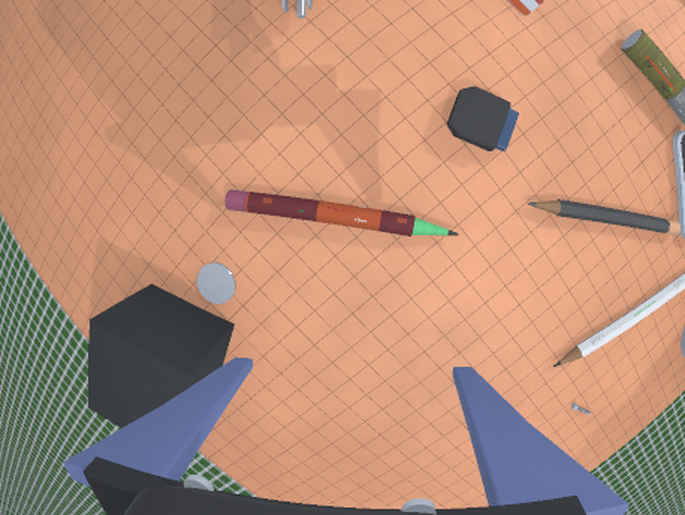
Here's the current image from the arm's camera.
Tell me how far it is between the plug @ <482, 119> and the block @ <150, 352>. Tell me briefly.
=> It comes to 20.0 cm.
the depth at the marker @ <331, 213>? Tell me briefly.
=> The depth is 18.6 cm.
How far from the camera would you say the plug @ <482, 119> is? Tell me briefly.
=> Somewhere near 16.8 cm.
